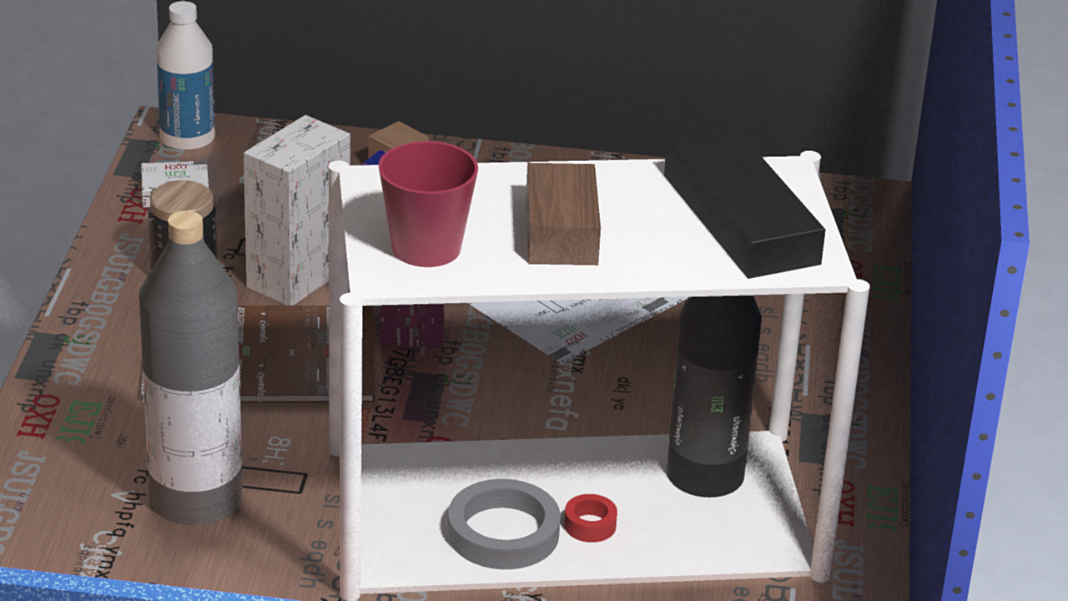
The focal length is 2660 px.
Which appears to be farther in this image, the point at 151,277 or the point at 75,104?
the point at 75,104

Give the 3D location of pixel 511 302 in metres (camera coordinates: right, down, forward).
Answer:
(-0.023, 0.002, 2.814)

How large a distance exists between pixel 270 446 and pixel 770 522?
0.492 meters

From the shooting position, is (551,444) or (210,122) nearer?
(551,444)

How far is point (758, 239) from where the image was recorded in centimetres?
226.4

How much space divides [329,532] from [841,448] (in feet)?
1.599

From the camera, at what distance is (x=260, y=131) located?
3083 millimetres

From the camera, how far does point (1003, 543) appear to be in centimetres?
379.9

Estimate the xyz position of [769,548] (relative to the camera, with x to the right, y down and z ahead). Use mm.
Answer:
(220, 232, 2483)

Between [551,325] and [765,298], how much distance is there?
0.238 meters

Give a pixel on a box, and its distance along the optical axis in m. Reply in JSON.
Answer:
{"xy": [290, 209], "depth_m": 2.722}

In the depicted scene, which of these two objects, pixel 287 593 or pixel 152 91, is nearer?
pixel 287 593

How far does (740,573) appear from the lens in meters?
2.452

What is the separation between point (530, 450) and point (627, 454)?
0.310ft

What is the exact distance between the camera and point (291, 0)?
10.425 ft

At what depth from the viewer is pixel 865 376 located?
8.958 ft

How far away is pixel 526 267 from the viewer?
2283 mm

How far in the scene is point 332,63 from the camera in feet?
10.563
